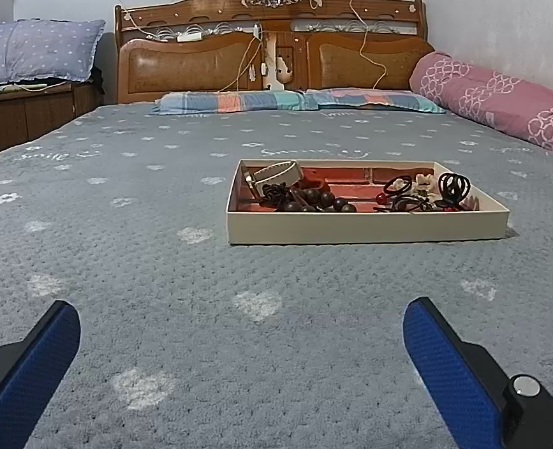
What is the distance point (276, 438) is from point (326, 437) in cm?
2.6

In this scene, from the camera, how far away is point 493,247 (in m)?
0.400

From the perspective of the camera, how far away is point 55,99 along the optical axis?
164.2 centimetres

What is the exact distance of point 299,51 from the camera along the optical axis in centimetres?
195.0

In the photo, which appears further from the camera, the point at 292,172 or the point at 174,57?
the point at 174,57

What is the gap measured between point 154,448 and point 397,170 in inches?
22.02

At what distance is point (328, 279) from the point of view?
34.9 centimetres

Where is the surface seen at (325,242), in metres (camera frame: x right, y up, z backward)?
(0.052, -0.019, -0.413)

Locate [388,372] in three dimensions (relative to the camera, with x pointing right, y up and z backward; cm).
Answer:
(7.3, -9.6, -23.5)

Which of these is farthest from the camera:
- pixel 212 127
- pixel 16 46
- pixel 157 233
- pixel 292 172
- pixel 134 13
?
pixel 134 13

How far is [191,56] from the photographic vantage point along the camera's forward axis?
6.174 ft

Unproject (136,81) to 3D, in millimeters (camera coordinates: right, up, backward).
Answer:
(-728, 747, -1877)

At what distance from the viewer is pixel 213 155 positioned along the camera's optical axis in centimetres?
81.7

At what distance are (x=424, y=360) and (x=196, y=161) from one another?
0.726 metres

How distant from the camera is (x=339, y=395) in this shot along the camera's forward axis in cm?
21.7

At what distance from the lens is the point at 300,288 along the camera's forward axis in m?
0.332

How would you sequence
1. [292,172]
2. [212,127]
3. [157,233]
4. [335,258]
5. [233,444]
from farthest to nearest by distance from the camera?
1. [212,127]
2. [292,172]
3. [157,233]
4. [335,258]
5. [233,444]

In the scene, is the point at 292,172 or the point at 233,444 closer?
the point at 233,444

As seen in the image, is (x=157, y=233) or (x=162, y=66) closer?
(x=157, y=233)

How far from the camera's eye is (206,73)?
188.7 cm

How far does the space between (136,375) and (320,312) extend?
0.477 feet

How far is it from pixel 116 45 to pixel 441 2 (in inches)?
72.94

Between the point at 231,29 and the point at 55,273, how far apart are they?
6.394ft
